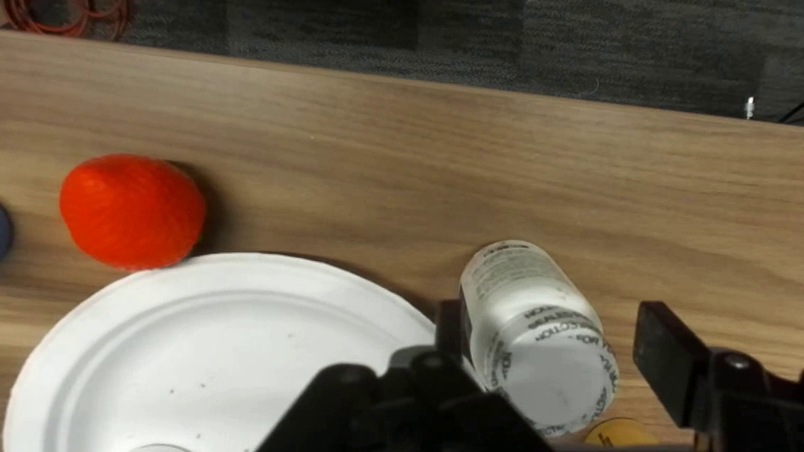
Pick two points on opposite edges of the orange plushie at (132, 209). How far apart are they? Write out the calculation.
Real size ≈ 4.2 cm
Edge pixels: (132, 155), (132, 271)
Apparent size = 271 − 155 = 116 px
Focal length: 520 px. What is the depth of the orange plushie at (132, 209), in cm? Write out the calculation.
Depth = focal length × real size ÷ apparent size = 520 × 4.2 ÷ 116 = 18.8 cm
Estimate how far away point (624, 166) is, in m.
0.226
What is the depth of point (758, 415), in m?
0.096
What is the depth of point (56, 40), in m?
0.197
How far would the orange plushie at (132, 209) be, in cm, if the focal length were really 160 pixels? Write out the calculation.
Depth = focal length × real size ÷ apparent size = 160 × 4.2 ÷ 116 = 5.8 cm
